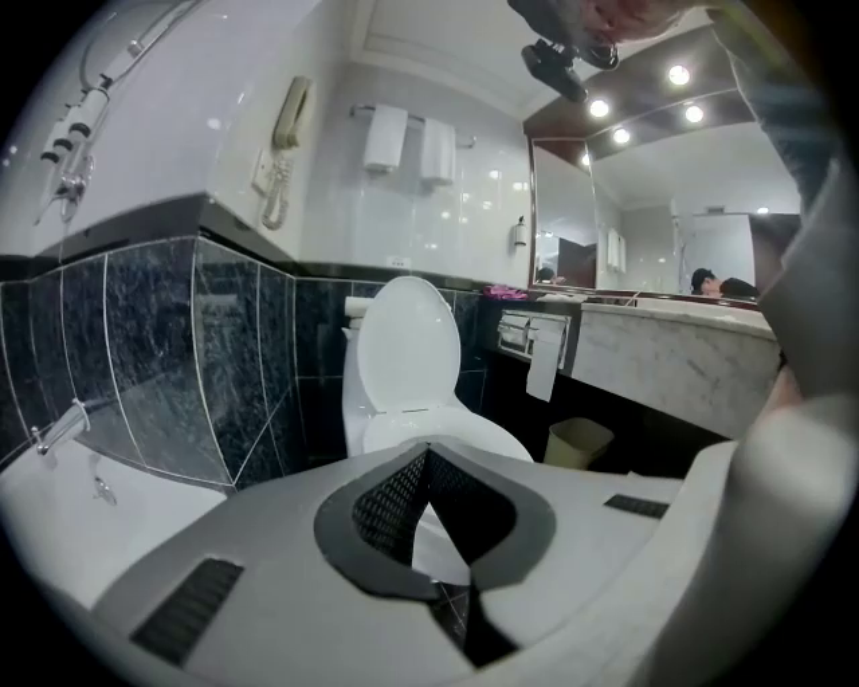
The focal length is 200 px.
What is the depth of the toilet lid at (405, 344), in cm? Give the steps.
Actual span: about 34.4 cm
Opposite edges: (359, 344), (459, 344)
Apparent span = 459 - 359 = 100 px
Distance = focal length * actual span / apparent span = 200 * 34.4 / 100 = 68.8 cm
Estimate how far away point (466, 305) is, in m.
0.97
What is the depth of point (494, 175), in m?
0.89
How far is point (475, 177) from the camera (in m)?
0.86
